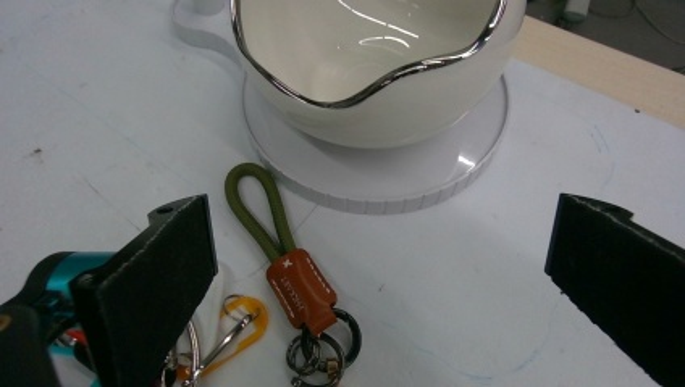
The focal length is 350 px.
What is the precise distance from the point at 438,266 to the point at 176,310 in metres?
0.135

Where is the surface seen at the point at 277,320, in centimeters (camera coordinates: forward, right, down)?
(16.9, -3.1, 6.1)

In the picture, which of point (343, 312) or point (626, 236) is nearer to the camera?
point (626, 236)

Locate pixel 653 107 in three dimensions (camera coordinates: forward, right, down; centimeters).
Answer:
(23.3, 20.7, -5.7)

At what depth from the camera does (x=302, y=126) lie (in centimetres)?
16.5

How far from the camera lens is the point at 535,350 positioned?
0.527 ft

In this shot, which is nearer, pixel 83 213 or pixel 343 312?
pixel 343 312

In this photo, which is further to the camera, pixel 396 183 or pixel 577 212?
pixel 396 183

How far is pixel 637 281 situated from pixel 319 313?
117 millimetres

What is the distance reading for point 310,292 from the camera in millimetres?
160

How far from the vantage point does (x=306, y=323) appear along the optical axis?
0.156 m

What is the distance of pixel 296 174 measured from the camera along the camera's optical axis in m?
0.192

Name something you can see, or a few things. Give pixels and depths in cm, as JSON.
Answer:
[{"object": "key strap", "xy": [278, 242], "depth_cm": 18.7}, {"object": "white bowl", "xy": [364, 73], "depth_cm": 22.0}]

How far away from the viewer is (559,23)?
121.8 centimetres

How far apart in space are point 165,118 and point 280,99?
119mm

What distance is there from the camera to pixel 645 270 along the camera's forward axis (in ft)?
0.220

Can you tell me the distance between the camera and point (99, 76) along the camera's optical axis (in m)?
0.248
